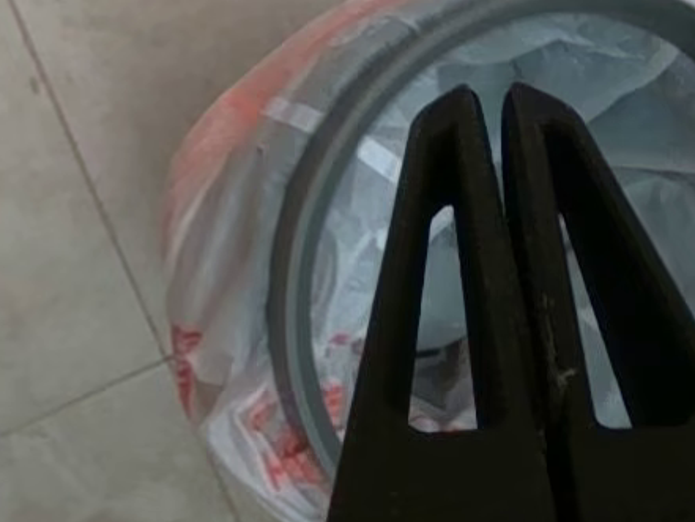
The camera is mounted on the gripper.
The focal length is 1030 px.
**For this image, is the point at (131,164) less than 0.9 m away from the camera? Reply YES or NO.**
YES.

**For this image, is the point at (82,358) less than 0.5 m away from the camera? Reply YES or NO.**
NO.

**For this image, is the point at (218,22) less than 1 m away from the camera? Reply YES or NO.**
YES.

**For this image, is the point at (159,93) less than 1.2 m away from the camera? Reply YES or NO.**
YES.

